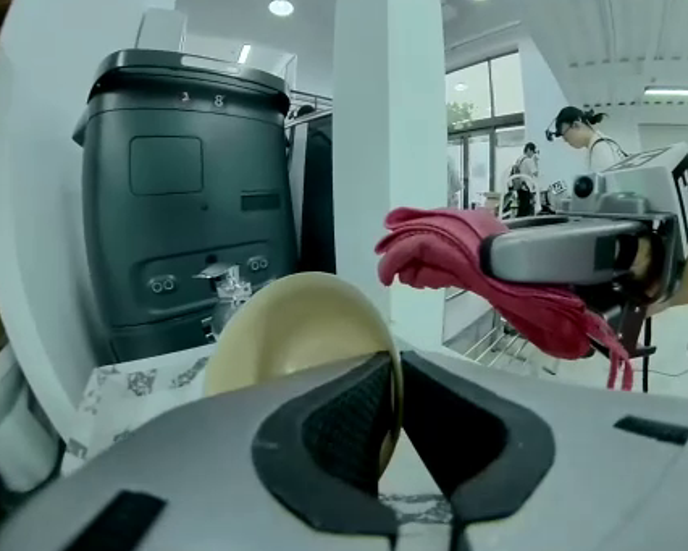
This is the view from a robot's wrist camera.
How much distance lies between the spot at pixel [281, 125] and the bowl @ [293, 340], point to point? Tell me briefly. Answer unknown if you can't see it.
It comes to 0.681m.

Any idea how far the spot at pixel [323, 309] is from the spot at pixel [252, 194]? Tell me briefly.
About 0.551m, straight-line.

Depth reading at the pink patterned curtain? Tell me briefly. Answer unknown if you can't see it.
unknown

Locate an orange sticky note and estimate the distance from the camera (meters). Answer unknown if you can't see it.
unknown

